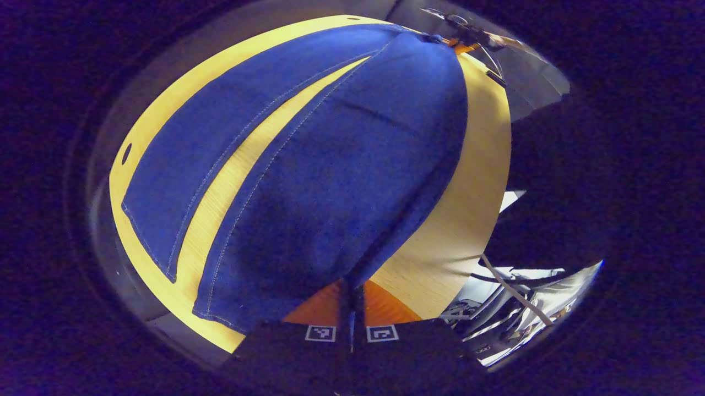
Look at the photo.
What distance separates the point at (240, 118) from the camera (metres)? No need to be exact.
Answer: Somewhere near 0.14 metres.
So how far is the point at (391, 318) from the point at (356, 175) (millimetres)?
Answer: Around 118 millimetres, point to point.
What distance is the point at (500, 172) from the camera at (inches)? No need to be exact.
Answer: Looks like 6 inches.
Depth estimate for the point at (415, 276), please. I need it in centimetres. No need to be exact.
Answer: 14 centimetres, roughly.
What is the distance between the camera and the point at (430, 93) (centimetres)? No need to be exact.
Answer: The camera is 17 centimetres from the point at (430, 93).
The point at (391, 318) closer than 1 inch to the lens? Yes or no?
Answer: no
